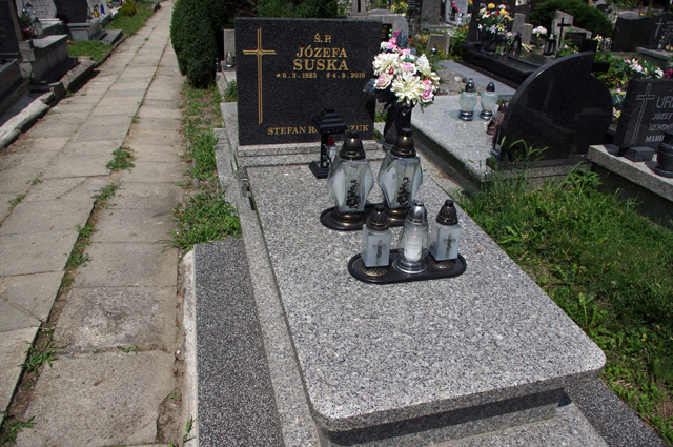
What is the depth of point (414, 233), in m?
1.742
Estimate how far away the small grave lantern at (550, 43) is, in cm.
720.0
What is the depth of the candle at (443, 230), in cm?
183.2
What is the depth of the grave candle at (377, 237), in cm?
176.4
